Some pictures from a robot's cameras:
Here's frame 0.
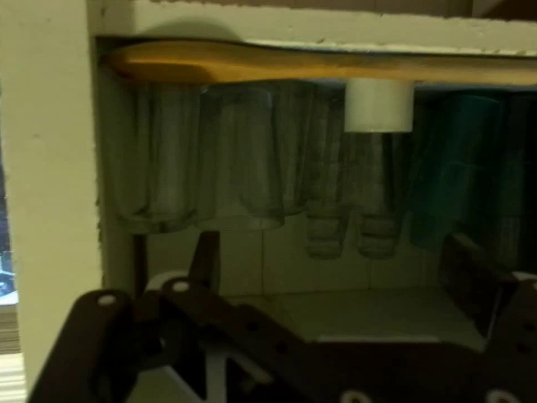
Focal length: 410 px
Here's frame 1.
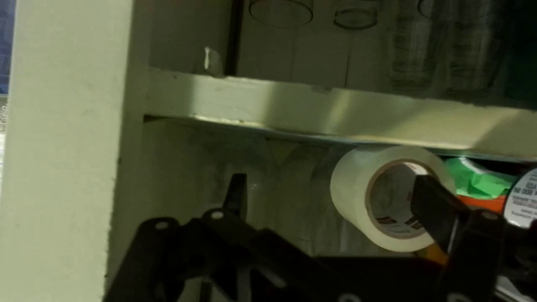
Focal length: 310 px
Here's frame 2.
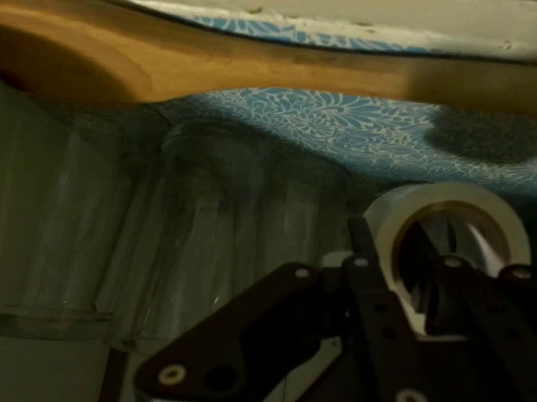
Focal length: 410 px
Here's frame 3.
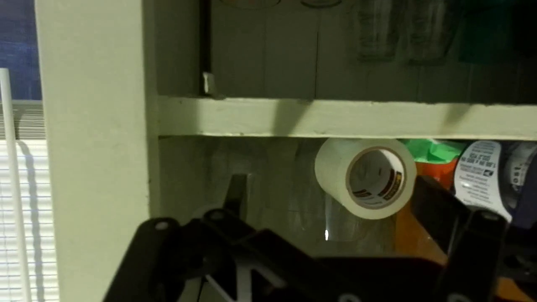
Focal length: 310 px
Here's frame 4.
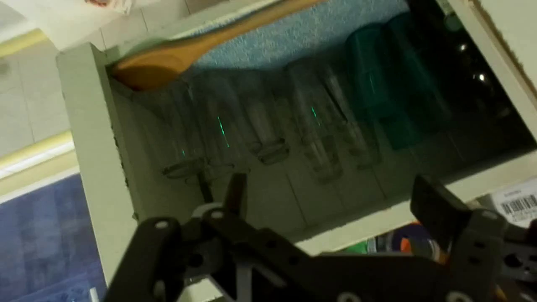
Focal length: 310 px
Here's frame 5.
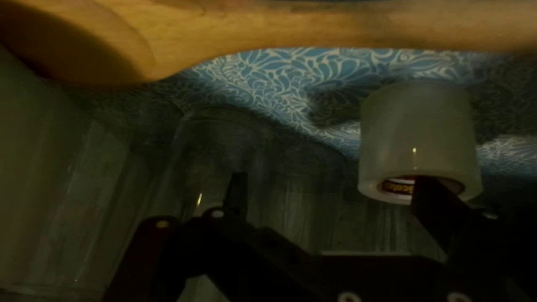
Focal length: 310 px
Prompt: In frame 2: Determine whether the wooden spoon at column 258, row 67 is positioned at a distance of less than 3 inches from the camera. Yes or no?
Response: No

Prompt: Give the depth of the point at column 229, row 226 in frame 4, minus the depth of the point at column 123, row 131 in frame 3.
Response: -1.6 inches

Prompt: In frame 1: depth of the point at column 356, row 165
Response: 7.2 inches

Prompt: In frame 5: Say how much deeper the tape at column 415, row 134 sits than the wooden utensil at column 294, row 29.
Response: 1.1 inches

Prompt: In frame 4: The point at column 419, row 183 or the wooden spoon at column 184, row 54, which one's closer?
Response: The point at column 419, row 183

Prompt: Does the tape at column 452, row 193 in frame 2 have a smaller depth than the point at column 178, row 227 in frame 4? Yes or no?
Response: No

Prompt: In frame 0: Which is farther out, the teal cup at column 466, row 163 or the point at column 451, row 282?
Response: The teal cup at column 466, row 163

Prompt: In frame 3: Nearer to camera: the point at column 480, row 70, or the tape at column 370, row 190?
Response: The tape at column 370, row 190

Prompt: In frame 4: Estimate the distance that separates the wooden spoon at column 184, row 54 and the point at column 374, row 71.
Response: 12.0 inches

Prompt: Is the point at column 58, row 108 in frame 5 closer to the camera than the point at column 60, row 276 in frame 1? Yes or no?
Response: No

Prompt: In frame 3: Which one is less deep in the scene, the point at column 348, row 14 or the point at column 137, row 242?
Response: The point at column 137, row 242

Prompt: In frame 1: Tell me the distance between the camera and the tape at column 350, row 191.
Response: 7.1 inches

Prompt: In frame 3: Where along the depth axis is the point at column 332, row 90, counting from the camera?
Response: 19.6 inches

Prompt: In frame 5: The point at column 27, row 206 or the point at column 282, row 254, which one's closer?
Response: The point at column 282, row 254

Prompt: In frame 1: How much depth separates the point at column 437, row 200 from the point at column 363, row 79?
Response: 12.8 inches

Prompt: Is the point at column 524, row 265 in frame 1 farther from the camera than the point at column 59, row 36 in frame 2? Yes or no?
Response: No

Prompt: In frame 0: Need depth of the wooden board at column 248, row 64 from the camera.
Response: 10.0 inches

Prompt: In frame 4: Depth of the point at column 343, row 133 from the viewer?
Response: 23.5 inches

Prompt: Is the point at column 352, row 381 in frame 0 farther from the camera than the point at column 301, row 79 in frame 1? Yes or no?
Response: No

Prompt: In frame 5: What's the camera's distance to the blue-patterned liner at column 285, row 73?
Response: 6.3 inches

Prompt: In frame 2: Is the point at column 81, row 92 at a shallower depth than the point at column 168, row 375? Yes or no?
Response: No

